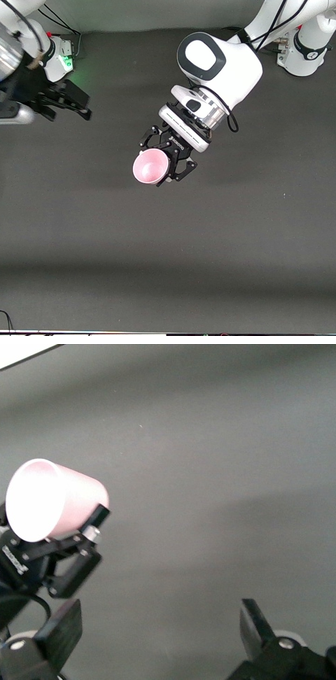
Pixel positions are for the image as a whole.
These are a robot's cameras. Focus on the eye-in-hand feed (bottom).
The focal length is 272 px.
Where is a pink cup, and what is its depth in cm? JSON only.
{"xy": [52, 501], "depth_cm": 28.9}
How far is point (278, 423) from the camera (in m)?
0.562
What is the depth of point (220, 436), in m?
0.600
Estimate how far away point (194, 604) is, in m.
0.685
